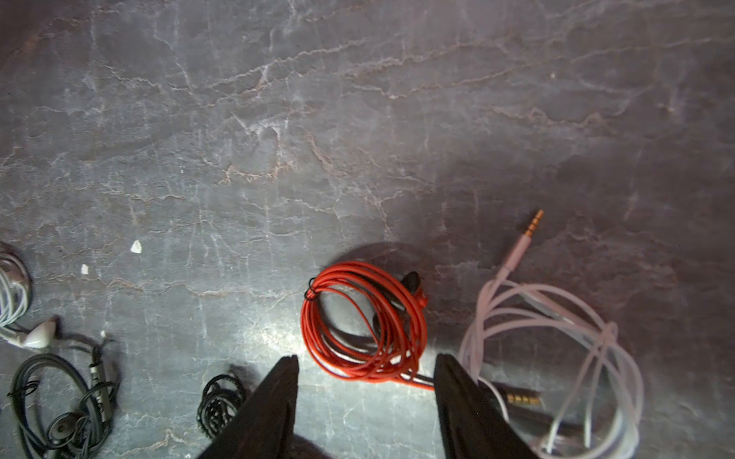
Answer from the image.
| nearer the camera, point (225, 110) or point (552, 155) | Point (552, 155) |
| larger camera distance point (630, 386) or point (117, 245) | Point (117, 245) |
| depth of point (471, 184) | 12.7 cm |
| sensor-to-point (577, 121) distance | 11.7 cm |
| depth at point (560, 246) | 12.1 cm |
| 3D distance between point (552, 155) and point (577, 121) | 1.7 cm |
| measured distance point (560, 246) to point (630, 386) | 6.3 cm |
